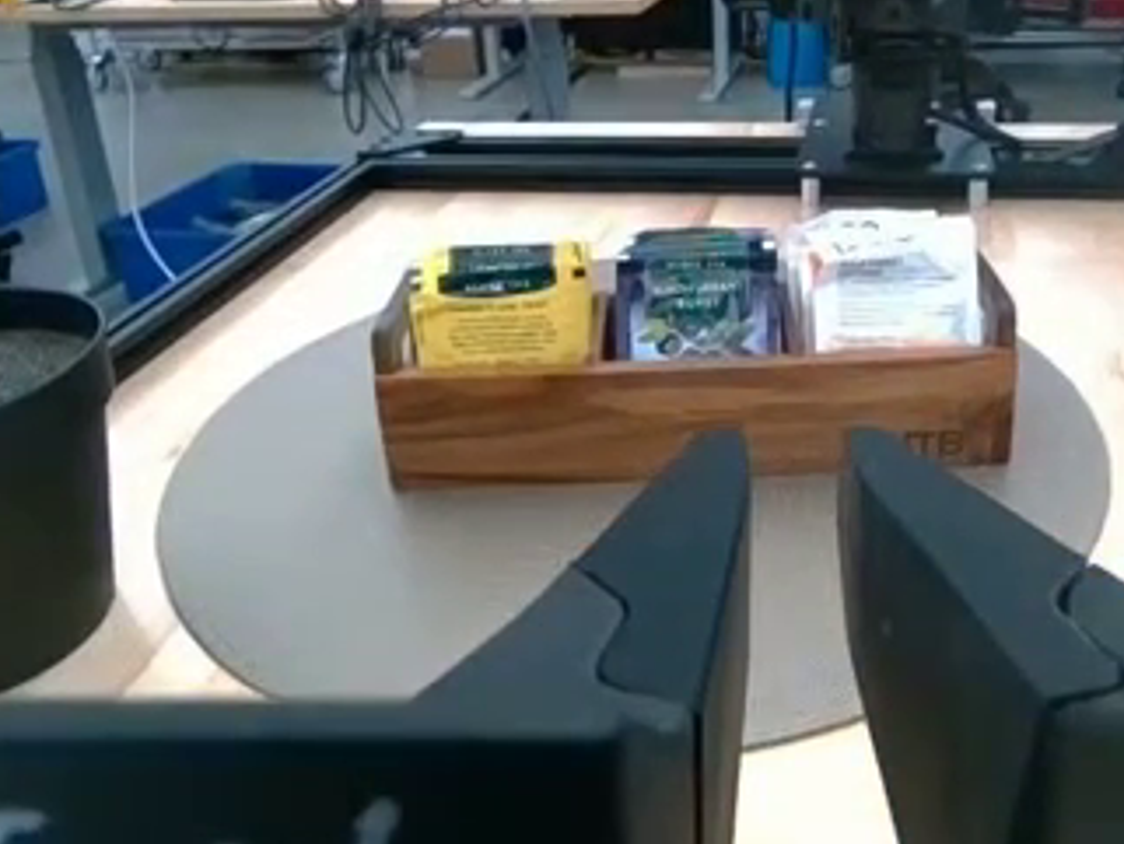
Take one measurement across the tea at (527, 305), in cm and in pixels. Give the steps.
Actual size ≈ 6.8 cm
Edge pixels: (412, 310), (594, 303)
Size in the image = √((594 - 412)² + (310 - 303)²) = 182 px
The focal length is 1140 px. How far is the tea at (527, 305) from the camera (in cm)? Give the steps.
Depth = focal length · actual size / size in the image = 1140 · 6.8 / 182 = 42.6 cm
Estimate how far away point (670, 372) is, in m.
0.42
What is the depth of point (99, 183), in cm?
279.2
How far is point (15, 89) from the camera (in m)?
3.20
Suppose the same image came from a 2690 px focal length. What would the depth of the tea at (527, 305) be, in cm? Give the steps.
Depth = focal length · actual size / size in the image = 2690 · 6.8 / 182 = 100.5 cm
